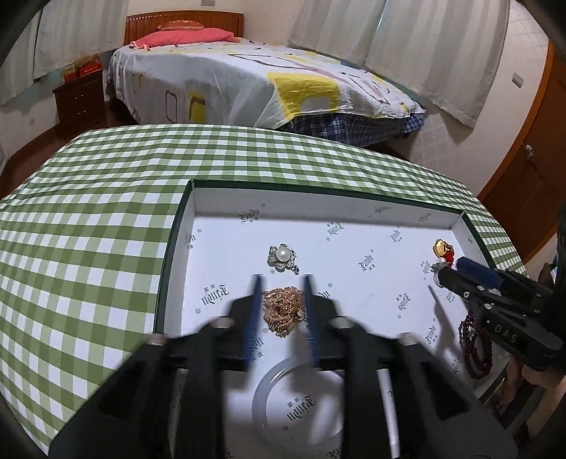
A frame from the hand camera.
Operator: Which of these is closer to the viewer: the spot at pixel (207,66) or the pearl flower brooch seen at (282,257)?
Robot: the pearl flower brooch seen at (282,257)
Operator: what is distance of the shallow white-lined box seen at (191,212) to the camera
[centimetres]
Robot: 15.7 cm
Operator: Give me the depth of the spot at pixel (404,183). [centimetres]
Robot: 32.8 cm
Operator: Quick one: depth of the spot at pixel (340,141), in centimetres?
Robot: 51.9 cm
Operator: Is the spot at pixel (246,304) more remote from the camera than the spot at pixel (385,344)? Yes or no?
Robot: yes
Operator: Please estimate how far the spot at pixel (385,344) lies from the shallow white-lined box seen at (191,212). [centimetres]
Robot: 15.1 cm
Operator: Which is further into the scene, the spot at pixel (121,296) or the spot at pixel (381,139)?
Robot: the spot at pixel (381,139)
